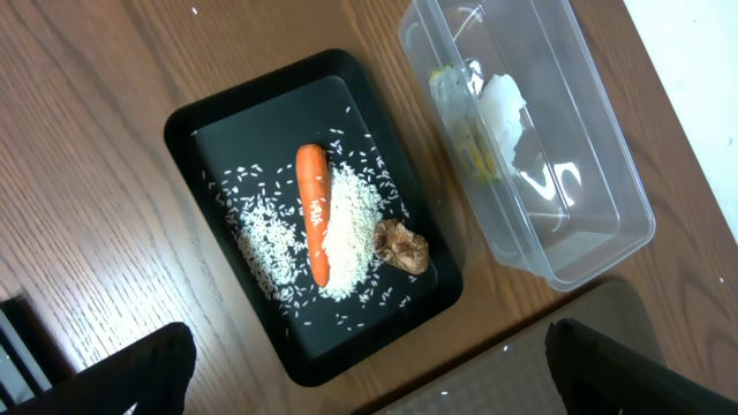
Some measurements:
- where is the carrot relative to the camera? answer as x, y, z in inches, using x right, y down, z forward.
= [-2.2, -1.6, 13.9]
